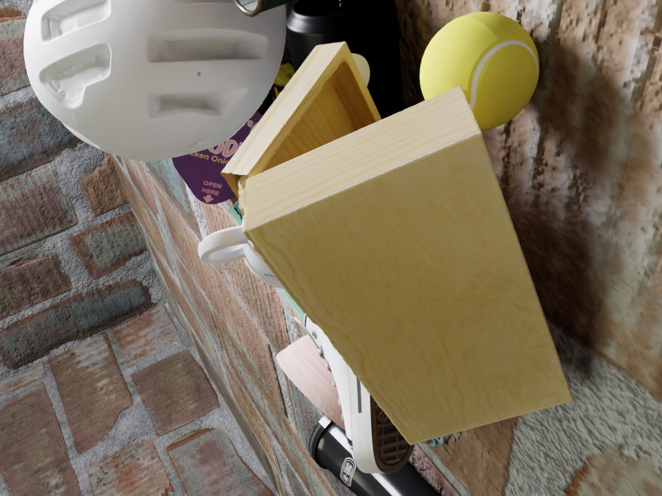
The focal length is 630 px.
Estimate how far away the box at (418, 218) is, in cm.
42.0
